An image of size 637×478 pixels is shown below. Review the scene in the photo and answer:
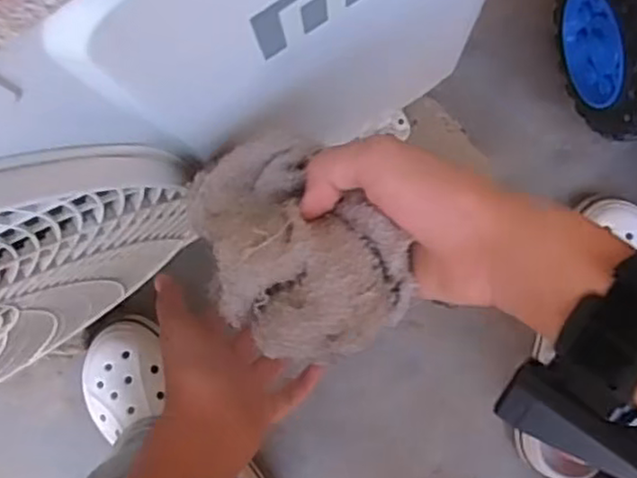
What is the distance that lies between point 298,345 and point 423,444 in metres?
0.471

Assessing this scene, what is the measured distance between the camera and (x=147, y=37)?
0.815 ft

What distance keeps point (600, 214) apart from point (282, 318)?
1.593 ft

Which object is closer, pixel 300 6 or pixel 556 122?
pixel 300 6

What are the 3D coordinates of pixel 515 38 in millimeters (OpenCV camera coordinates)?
(214, -219, 749)

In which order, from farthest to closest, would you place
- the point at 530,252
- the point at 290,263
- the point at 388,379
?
the point at 388,379
the point at 290,263
the point at 530,252

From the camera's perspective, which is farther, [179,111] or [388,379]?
[388,379]

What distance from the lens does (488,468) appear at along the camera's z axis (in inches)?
28.85

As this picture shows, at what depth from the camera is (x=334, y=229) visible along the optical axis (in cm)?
32.3

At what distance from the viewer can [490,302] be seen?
0.311 meters

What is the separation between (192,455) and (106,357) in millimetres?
366

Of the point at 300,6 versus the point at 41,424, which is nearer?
the point at 300,6

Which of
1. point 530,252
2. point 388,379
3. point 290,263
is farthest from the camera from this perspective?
point 388,379

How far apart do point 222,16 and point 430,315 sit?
20.24 inches

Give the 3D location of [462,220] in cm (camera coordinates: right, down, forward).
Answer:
(6.2, -0.8, 29.4)

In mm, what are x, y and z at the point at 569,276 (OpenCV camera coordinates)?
(102, 16, 278)

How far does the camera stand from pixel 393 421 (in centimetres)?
74.0

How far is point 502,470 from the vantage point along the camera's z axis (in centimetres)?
73.0

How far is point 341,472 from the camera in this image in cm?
74.3

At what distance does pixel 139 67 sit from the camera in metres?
0.264

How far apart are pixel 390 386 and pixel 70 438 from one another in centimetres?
37.5

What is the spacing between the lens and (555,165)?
75.1cm

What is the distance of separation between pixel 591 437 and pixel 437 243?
109 mm
